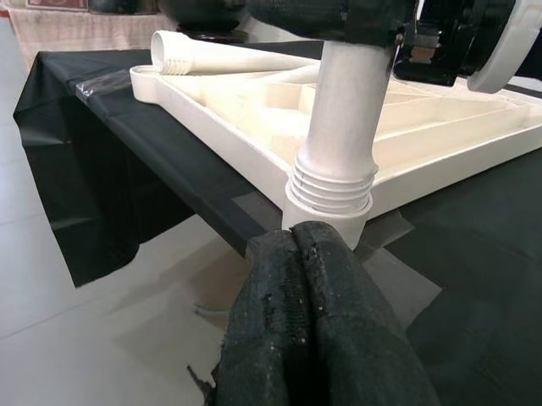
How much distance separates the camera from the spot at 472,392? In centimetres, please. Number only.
15.9
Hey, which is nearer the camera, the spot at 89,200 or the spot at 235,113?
spot at 235,113
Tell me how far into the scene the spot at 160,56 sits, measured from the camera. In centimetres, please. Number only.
36.8
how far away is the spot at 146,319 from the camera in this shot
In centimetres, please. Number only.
91.7
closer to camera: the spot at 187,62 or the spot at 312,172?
spot at 312,172
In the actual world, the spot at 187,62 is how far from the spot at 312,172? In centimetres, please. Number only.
26.5
